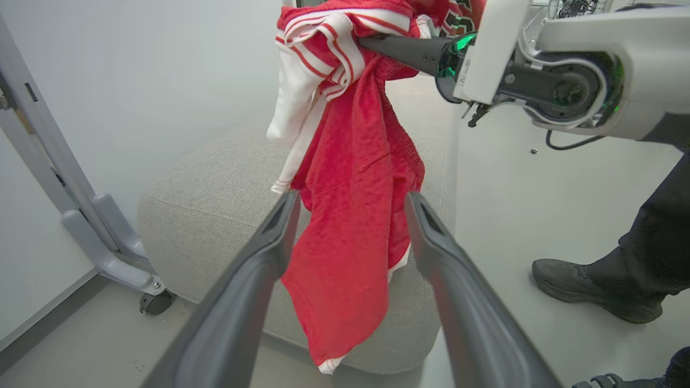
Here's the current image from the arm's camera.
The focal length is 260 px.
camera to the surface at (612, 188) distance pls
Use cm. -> The camera is 107.4 cm from the surface at (612, 188).
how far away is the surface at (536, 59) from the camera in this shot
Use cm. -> Roughly 16.3 cm.
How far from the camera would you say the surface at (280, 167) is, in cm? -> It's 48.0 cm away.
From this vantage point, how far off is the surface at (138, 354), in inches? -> It's 22.5 in away.
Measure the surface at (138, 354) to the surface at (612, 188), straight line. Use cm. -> roughly 174.9 cm
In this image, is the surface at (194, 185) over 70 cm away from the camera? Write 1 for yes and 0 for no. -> 0
